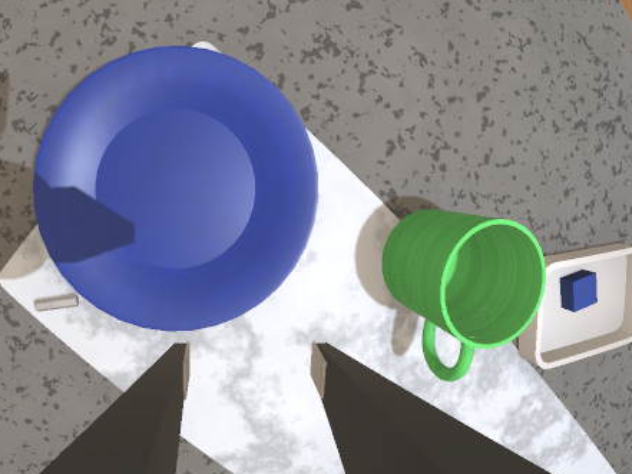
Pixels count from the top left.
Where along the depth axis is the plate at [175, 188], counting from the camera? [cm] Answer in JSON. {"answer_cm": 34.1}
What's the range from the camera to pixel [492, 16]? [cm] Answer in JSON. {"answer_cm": 39.0}
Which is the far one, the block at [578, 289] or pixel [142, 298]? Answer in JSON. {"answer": "block at [578, 289]"}
